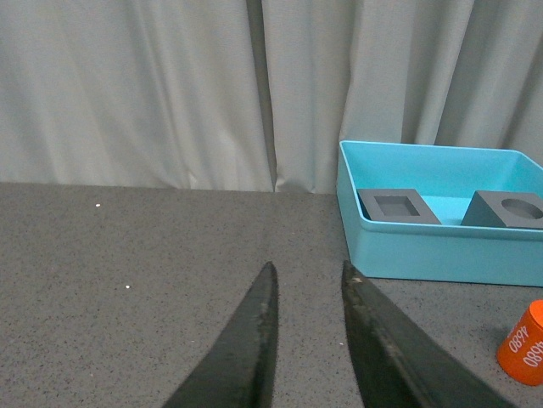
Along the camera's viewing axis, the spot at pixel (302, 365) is 35.9cm out.
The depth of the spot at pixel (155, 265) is 47.9cm.
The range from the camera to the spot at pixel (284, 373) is 35.2cm.
